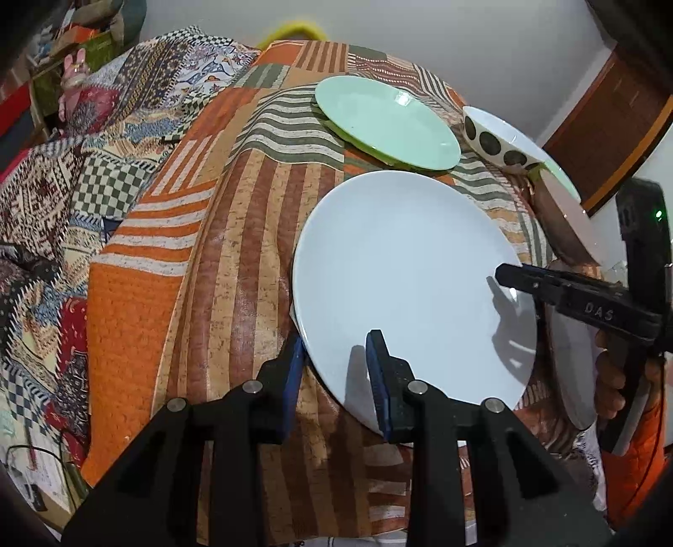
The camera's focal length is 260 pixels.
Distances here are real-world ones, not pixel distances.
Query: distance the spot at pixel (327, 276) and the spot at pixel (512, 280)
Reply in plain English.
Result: I get 14.5 centimeters.
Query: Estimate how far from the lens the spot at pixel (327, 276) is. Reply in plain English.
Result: 14.1 centimeters, roughly.
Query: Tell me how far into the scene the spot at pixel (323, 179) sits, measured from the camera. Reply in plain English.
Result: The depth is 19.3 centimeters.
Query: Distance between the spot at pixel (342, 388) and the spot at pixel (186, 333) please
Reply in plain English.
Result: About 8.5 centimeters, straight-line.
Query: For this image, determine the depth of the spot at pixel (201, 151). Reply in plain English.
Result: Its depth is about 24.9 centimeters.
